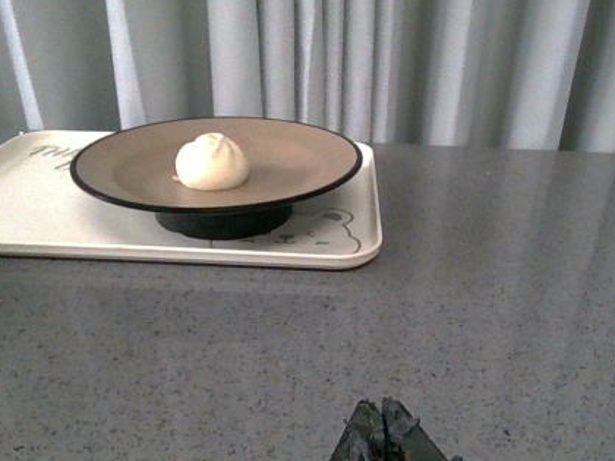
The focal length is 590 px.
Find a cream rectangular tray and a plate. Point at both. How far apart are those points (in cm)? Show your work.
Cream rectangular tray: pixel (13, 204), depth ~ 51.0 cm
Plate: pixel (299, 161), depth ~ 52.2 cm
Difference in the image plane ~ 25.4 cm
Depth difference = 52.2 - 51.0 = 1.2 cm
Straight-line distance = sqrt(difference in the image plane**2 + depth difference**2) = sqrt(25.4**2 + 1.2**2) = 25.4 cm
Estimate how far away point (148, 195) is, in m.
0.453
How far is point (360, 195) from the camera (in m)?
0.535
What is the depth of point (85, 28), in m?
0.672
